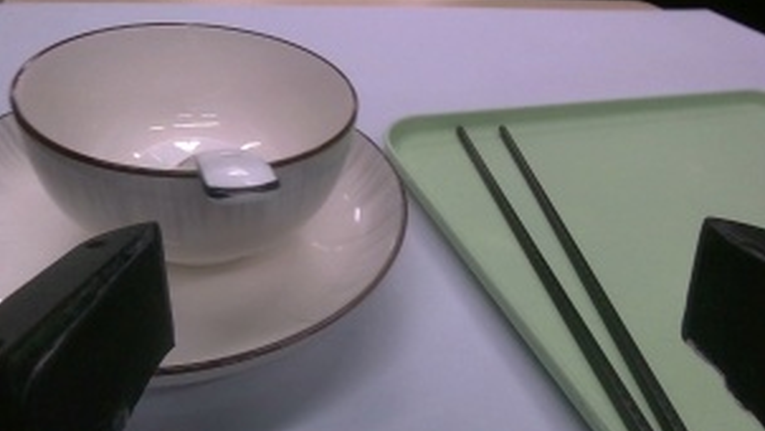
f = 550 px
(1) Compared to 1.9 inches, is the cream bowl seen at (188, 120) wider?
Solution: Yes
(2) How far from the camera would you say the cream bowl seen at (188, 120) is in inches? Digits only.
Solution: 9.4
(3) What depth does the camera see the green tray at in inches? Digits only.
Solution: 13.7
